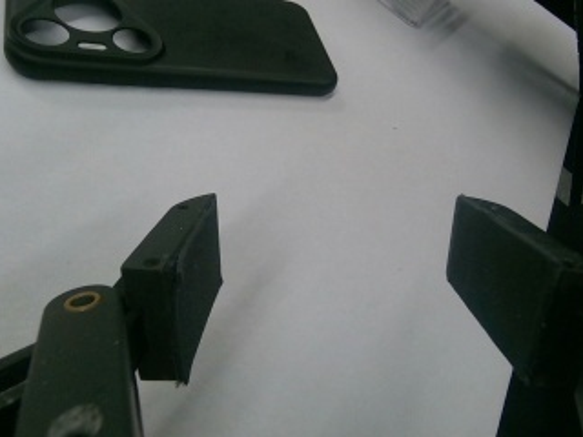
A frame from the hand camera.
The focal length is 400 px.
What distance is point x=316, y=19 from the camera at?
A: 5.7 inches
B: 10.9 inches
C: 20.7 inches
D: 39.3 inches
B
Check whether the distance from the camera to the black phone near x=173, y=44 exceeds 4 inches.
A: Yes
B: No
A
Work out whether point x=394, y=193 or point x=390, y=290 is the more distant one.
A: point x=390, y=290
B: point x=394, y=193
B
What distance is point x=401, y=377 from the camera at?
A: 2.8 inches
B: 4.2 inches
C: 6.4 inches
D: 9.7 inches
C
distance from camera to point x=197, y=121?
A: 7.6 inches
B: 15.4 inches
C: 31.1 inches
A
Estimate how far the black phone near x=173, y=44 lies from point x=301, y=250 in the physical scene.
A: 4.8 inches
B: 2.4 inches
A
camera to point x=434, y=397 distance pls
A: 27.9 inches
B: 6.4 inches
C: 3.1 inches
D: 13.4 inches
B
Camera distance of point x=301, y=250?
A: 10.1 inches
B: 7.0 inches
B
